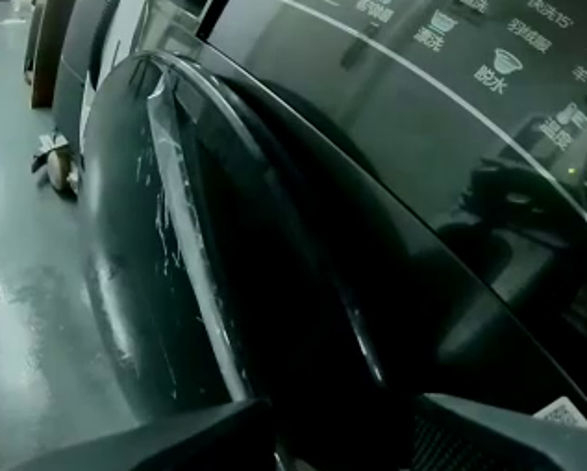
**depth from camera for the point at (450, 175)
Round it.**
The point at (450, 175) sits about 9 cm away.

**depth from camera for the point at (352, 6)
Round it.**
The point at (352, 6) sits about 10 cm away.

**depth from camera for the point at (404, 125)
Round it.**
The point at (404, 125) sits about 10 cm away.

**depth from camera for the point at (356, 75)
Round it.**
The point at (356, 75) sits about 10 cm away.

**depth from camera for the point at (271, 21)
Round it.**
The point at (271, 21) sits about 13 cm away.

**depth from camera for the point at (319, 47)
Round it.**
The point at (319, 47) sits about 11 cm away.

**From the camera, how far is the point at (393, 104)? Round it.**
About 10 cm.

